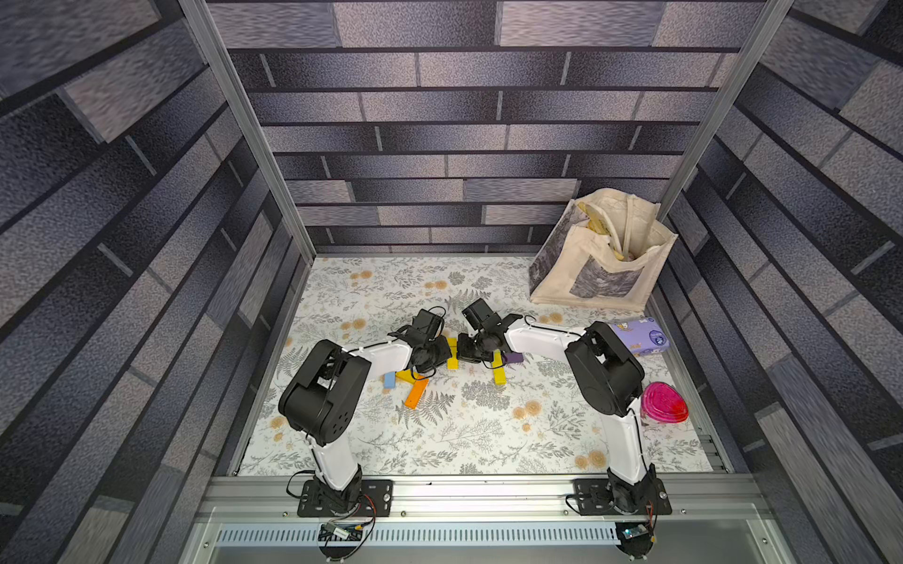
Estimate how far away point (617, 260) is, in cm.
83.6
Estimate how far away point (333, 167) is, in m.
1.008
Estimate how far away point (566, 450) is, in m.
0.823
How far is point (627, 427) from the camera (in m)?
0.581
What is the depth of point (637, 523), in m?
0.751
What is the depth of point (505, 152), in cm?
98.3
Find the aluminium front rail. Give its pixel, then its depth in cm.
(522, 499), 76.9 cm
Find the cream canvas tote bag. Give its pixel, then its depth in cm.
(600, 252), 88.6 cm
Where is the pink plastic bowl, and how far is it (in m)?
(660, 400), 0.798 m
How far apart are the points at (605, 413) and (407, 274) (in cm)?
79.3
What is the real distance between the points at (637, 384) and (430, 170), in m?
0.784
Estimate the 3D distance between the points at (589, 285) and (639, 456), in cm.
47.0
